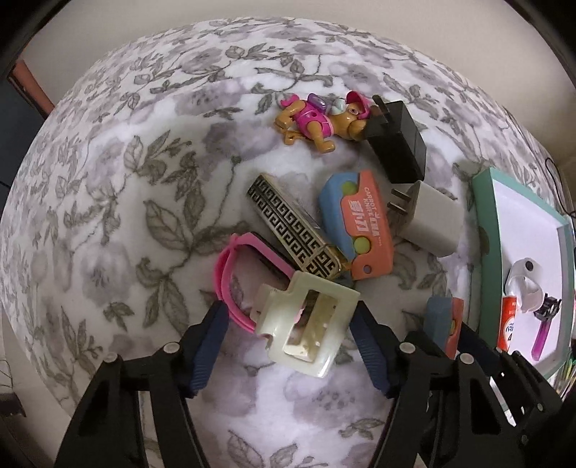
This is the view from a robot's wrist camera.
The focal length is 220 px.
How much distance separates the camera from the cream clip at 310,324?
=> 0.107 meters
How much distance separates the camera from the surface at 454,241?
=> 0.118 meters
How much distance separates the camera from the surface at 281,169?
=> 0.155 meters
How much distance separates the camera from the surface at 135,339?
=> 0.127 meters
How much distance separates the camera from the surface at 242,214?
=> 0.147 meters
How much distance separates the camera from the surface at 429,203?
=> 0.123 meters
